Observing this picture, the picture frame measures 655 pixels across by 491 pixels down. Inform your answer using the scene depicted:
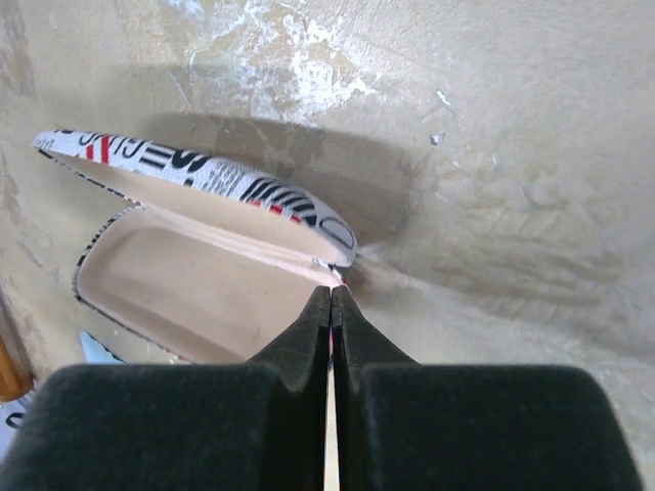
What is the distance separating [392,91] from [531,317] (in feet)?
0.293

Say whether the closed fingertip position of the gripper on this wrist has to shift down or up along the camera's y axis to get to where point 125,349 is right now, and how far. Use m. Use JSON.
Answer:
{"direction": "down", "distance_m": 0.066}

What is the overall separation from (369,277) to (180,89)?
0.123 m

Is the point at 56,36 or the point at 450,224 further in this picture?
the point at 56,36

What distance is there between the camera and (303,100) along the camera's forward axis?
15.2 centimetres

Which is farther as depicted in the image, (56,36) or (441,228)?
(56,36)

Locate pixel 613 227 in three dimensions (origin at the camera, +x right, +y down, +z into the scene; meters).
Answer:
(0.080, -0.007, 0.113)

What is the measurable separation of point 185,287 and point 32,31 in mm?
180

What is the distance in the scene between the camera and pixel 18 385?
1.684 ft

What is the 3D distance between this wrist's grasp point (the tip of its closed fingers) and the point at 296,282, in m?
0.036

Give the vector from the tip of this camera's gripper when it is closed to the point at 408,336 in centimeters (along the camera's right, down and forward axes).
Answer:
(3.2, 2.0, 1.8)

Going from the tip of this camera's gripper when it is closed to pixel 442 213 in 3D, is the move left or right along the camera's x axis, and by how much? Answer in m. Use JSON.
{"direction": "right", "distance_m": 0.039}

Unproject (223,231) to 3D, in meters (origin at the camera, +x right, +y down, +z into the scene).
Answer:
(-0.053, -0.009, 0.193)

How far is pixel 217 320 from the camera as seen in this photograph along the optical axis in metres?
0.186

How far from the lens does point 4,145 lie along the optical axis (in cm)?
30.9

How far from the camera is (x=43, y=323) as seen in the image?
0.424 meters

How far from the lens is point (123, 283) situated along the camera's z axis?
0.687 ft

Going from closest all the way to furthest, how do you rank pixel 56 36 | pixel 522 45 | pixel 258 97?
pixel 522 45
pixel 258 97
pixel 56 36

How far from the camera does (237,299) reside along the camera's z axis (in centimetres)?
18.9

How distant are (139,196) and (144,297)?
0.050 meters

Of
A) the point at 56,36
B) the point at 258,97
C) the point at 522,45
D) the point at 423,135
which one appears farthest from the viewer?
the point at 56,36

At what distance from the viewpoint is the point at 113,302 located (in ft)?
0.662

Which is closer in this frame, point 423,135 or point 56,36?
point 423,135

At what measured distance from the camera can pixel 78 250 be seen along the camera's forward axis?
308 mm

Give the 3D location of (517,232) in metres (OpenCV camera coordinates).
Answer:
(0.059, -0.006, 0.128)

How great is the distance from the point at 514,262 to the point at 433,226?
0.096 feet
